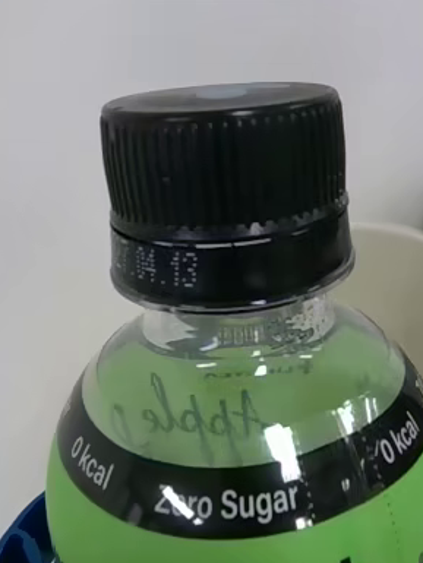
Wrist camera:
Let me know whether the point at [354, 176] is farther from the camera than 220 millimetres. yep
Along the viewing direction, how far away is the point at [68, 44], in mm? 324 millimetres
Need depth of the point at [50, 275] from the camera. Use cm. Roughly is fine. 38 centimetres
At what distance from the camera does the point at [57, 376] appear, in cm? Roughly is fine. 42 centimetres
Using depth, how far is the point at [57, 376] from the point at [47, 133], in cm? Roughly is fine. 18 centimetres
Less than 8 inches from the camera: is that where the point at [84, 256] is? nope
